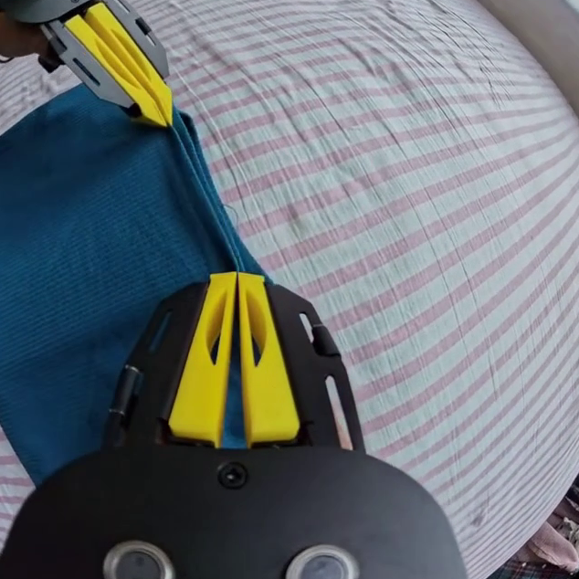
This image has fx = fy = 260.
**How far does the camera sit from the spot at pixel [271, 189]? I need it in cm. Leave out the unit.**
28.2

**How far does the camera sit from the spot at pixel [279, 151]? I need it in cm. Leave out the unit.**
28.8

**How far does the camera sit from the spot at pixel [253, 140]? I need it in cm. Leave out the unit.**
28.8

